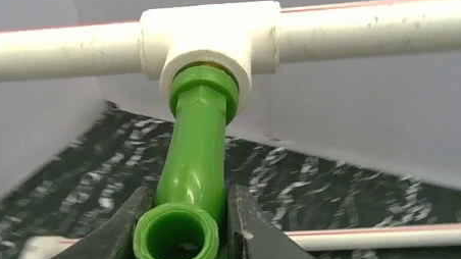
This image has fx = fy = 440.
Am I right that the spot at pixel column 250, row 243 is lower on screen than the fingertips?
Yes.

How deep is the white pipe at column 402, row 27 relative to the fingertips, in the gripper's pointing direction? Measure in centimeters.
7.8 cm or so.

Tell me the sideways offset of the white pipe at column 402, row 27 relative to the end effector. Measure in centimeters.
For the white pipe at column 402, row 27: 9.0 cm to the right.

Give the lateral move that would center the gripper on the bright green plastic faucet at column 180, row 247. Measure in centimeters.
Estimate: 0.2 cm to the left.

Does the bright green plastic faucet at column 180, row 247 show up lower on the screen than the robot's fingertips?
Yes.

